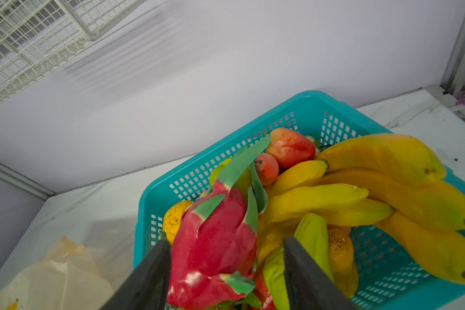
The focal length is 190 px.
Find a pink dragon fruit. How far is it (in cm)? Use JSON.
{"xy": [213, 264], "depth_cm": 16.9}
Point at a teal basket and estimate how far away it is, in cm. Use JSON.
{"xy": [398, 288], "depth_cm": 16.1}
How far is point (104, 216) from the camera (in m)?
0.501
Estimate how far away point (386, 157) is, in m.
0.156
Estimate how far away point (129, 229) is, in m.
0.436
